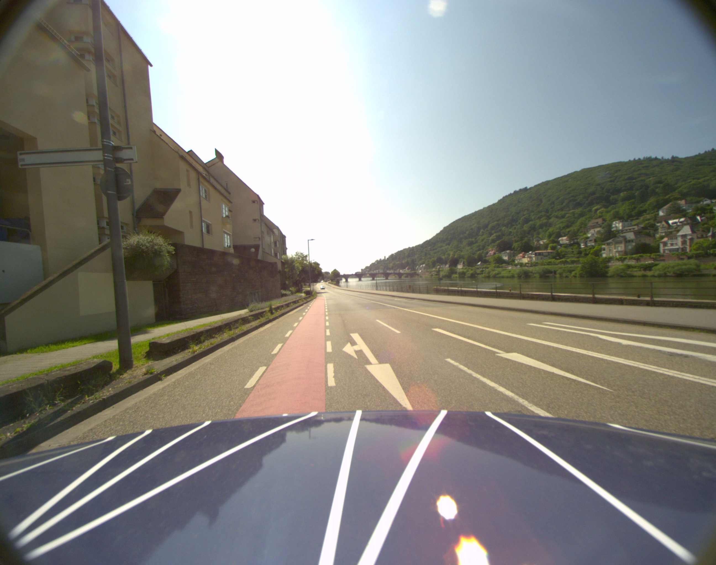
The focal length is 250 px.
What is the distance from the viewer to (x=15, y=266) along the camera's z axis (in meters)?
6.66

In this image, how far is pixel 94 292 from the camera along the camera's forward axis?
26.0 feet

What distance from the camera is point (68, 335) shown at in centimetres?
704

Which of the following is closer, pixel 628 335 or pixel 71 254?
pixel 628 335

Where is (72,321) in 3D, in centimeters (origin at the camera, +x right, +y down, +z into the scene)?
(-819, 104, 717)

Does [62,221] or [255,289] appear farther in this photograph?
[255,289]

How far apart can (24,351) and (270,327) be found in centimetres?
624

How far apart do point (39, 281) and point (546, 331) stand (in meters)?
15.5

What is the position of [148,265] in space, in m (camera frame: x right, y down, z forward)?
(-7.70, -0.73, 9.16)

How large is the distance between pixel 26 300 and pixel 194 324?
456cm

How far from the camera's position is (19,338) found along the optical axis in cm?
589

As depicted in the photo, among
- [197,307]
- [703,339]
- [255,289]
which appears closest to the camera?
[703,339]

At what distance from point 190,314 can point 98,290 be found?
464cm

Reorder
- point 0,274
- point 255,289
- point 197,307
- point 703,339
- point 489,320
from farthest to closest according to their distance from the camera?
1. point 255,289
2. point 197,307
3. point 489,320
4. point 703,339
5. point 0,274

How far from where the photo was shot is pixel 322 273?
6320 centimetres

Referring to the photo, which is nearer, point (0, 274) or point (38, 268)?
point (0, 274)

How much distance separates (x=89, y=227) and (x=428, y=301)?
20.5 m

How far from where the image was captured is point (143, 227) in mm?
13168

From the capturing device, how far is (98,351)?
6.19m

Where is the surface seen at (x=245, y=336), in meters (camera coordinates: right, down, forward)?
(-3.70, 1.67, 8.15)

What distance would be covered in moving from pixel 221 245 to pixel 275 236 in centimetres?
3667

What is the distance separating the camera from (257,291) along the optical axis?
71.6ft

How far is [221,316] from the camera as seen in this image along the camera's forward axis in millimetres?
13578
